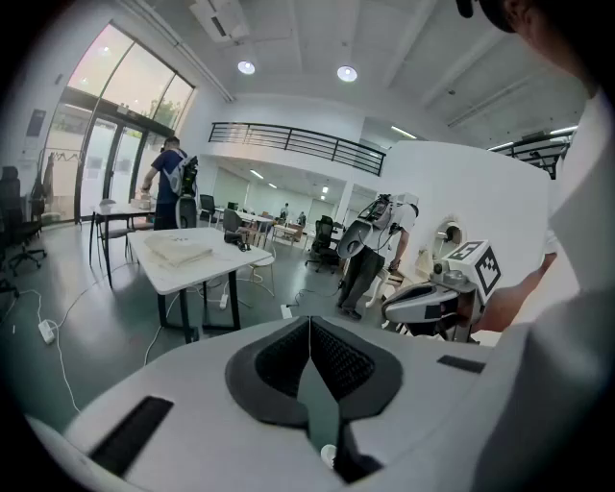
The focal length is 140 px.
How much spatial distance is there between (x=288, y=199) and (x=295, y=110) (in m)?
3.452

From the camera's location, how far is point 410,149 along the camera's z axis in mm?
2525

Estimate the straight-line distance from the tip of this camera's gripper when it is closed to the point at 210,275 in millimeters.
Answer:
604

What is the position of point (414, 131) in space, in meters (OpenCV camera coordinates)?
(3.515, -3.770, 3.399)

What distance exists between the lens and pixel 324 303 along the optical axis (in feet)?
6.337

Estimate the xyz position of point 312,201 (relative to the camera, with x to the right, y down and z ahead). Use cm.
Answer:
(19.6, -192.0, 621.3)

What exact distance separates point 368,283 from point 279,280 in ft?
4.418

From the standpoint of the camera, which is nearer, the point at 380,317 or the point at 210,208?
the point at 380,317

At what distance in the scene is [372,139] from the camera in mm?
4510

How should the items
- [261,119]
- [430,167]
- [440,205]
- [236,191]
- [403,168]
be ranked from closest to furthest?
[440,205] < [430,167] < [403,168] < [261,119] < [236,191]

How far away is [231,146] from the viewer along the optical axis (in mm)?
4203

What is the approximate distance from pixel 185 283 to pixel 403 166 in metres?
4.105

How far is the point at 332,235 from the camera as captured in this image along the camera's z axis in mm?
3551

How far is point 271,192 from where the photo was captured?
6036 millimetres

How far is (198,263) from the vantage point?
585 mm

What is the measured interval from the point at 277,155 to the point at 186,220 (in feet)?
12.673

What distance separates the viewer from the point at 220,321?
1.112 metres

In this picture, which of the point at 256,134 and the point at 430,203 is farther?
the point at 256,134

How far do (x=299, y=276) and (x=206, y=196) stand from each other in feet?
9.971

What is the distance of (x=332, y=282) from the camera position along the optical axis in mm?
2693

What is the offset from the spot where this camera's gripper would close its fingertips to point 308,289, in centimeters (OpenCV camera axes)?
(0.2, 65.2, 210.1)

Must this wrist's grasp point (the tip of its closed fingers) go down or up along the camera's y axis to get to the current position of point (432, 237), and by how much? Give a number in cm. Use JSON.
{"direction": "up", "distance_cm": 15.1}

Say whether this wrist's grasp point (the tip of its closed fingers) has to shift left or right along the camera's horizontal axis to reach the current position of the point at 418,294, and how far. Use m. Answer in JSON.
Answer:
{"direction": "right", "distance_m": 0.168}

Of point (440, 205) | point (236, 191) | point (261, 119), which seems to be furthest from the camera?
point (236, 191)

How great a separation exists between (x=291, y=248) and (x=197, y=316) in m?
3.451

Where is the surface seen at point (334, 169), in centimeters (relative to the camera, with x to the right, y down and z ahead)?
(82.4, -234.0, 416.1)

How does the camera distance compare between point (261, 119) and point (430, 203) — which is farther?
point (261, 119)
